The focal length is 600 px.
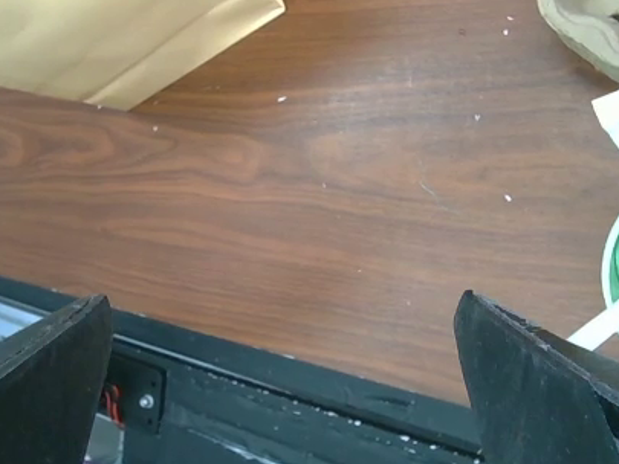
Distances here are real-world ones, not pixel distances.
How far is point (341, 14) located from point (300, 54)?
4.9 centimetres

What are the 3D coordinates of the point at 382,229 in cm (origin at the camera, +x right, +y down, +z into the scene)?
(5.9, -0.2, 49.4)

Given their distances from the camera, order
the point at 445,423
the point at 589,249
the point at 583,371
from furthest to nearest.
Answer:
the point at 445,423, the point at 589,249, the point at 583,371

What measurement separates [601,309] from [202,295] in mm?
348

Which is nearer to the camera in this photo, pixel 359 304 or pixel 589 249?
pixel 589 249

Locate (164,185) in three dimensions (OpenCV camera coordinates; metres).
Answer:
(-0.147, -0.047, 0.605)

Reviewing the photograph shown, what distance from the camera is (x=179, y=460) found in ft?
1.953

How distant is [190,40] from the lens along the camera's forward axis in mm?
534

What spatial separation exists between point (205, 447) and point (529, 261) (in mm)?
351

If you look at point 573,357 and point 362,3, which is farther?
point 362,3

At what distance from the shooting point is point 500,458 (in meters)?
0.121

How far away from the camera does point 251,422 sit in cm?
55.6

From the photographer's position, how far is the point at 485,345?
0.429 ft

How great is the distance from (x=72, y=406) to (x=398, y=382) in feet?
1.306

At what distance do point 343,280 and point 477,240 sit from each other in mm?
117

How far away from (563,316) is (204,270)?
0.322 m

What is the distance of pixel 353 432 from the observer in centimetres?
50.8

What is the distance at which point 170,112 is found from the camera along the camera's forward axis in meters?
0.600

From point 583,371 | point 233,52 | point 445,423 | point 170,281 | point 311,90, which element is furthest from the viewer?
point 170,281

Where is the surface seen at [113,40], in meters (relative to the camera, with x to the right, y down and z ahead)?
(-0.162, -0.158, 0.490)

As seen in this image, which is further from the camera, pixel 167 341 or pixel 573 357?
pixel 167 341

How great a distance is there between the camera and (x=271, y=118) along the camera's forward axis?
542mm

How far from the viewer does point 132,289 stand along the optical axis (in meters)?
0.631
